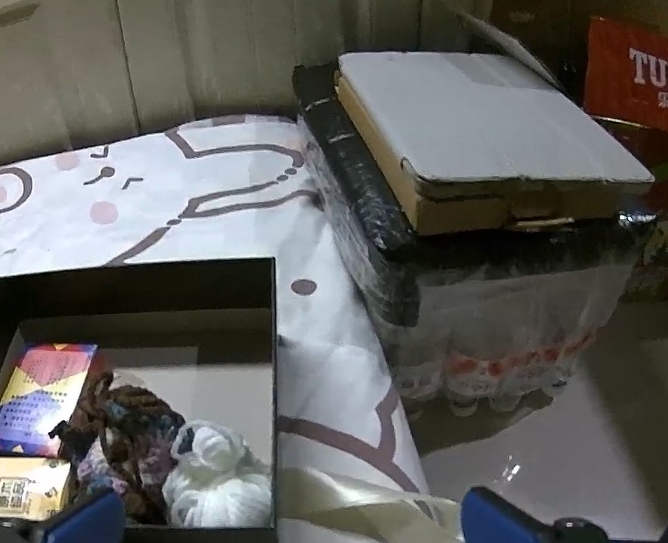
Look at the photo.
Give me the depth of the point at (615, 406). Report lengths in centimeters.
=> 52.1 cm
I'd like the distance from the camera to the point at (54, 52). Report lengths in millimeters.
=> 515 mm
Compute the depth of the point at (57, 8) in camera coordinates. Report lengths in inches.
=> 18.9 in
